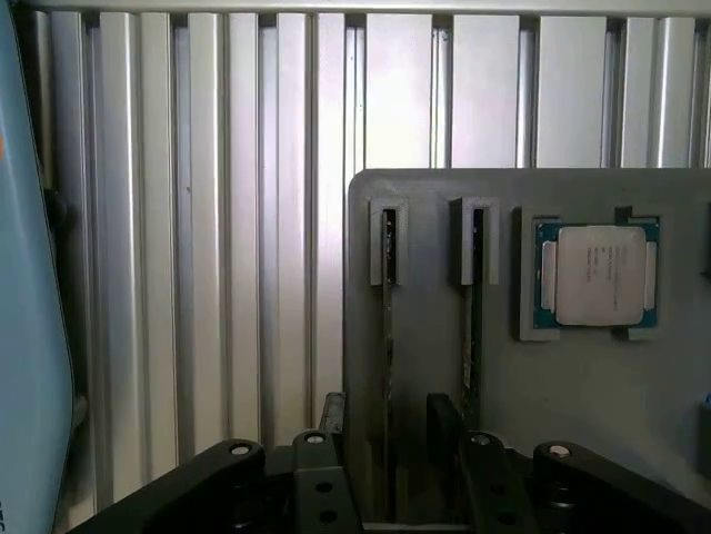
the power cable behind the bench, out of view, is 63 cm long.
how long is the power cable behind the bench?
63 cm
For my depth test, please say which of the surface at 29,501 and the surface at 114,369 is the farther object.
The surface at 114,369.
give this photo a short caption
robot gripper over a grey parts holder
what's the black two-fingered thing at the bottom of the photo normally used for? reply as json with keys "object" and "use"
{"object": "robot gripper", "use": "grasping and moving things"}
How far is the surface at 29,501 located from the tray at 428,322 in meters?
About 0.181 metres.
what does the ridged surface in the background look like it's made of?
it looks like it's made of silvery metal, probably aluminium.
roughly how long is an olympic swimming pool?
an olympic swimming pool is 50 metres long.
